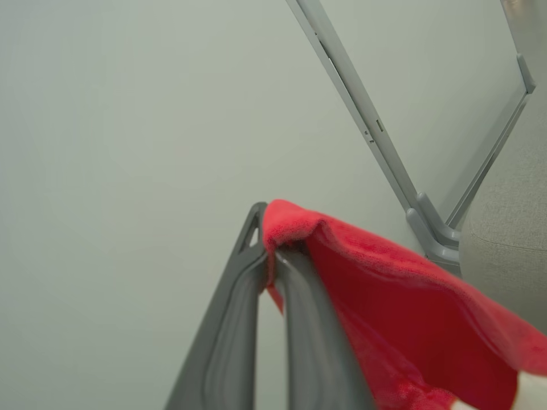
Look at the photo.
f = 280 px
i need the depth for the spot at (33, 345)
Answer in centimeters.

36.9 centimeters

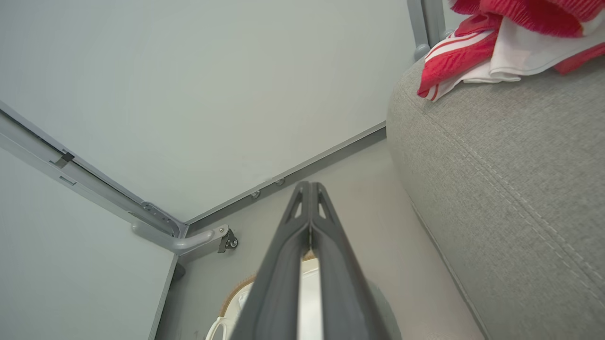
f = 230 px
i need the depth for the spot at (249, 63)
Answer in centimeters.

55.8 centimeters

